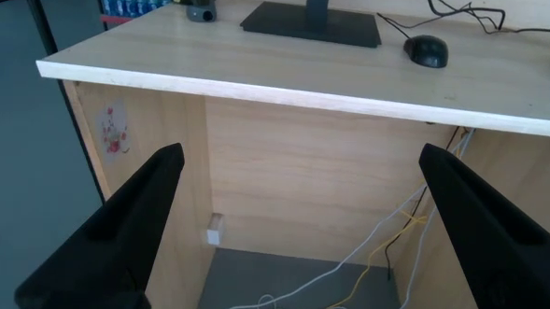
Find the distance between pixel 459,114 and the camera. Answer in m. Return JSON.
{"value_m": 0.319}
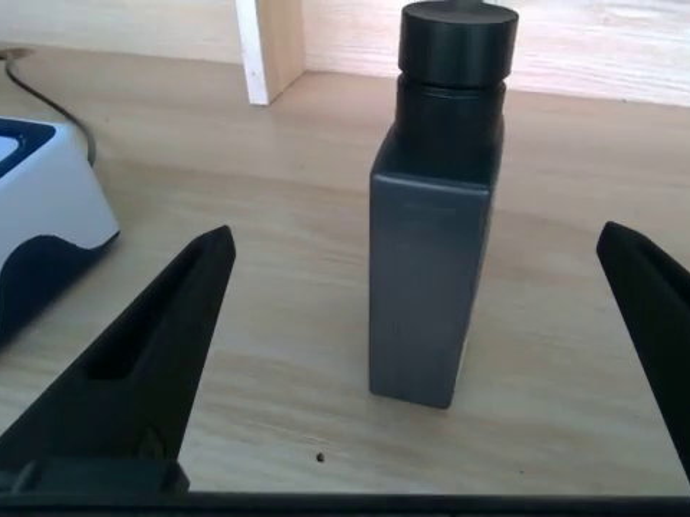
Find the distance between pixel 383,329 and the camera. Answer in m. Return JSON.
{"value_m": 0.155}
